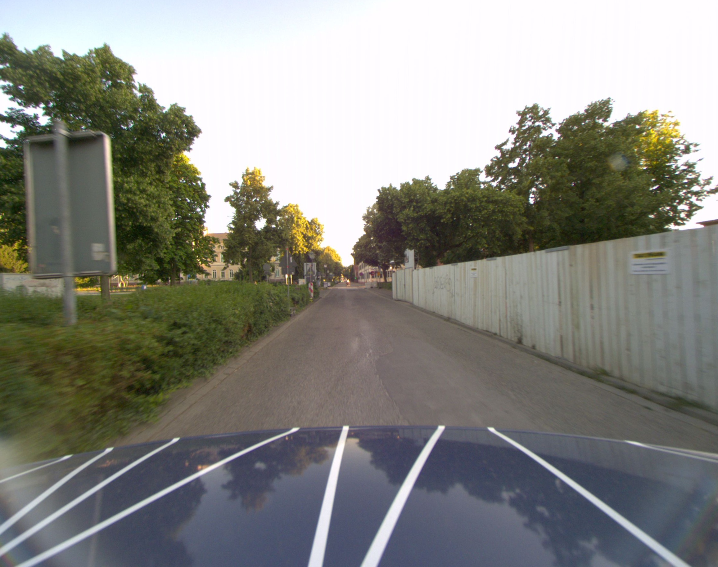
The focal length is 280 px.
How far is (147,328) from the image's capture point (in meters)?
3.77

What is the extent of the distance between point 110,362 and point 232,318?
2.94 metres

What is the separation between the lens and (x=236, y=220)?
3339 centimetres

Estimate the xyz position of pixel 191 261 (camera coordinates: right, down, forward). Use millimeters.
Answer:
(-16367, -2162, 26625)

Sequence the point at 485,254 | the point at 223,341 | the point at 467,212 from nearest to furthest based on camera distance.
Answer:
the point at 223,341, the point at 467,212, the point at 485,254

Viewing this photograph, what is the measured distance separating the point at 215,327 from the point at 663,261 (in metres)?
6.16

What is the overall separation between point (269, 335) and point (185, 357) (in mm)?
4552

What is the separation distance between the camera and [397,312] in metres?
14.9

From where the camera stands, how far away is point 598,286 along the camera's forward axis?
14.5ft

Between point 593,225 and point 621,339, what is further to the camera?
point 593,225

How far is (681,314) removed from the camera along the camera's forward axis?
3.40m

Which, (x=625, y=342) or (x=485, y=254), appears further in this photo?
(x=485, y=254)

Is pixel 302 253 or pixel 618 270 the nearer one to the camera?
pixel 618 270

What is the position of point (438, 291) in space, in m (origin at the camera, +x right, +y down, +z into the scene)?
(3.22, 0.33, 11.81)

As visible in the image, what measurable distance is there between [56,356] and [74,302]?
590 cm

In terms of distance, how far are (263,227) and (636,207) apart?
122 feet

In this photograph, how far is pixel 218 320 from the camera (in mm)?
4509

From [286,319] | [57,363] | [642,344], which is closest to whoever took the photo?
[57,363]

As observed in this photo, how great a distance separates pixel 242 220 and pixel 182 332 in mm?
31962

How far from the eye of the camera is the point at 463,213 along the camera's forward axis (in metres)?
18.7

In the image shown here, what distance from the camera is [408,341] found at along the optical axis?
7.76m

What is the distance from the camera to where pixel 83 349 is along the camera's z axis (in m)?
2.80

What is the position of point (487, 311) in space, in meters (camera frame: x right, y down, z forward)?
(3.48, 0.77, 7.89)
